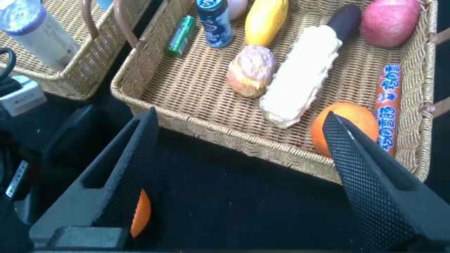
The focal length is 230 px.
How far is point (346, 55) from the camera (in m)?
0.381
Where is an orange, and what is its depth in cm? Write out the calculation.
Location: (143, 213)
Opposite edges: (136, 235), (147, 197)
Apparent size = √((147 - 136)² + (235 - 197)²) = 40 px
Actual size ≈ 4.8 cm
Distance = focal length × actual size / apparent size = 230 × 4.8 / 40 = 27.6 cm
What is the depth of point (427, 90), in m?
0.275
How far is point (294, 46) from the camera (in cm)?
30.9
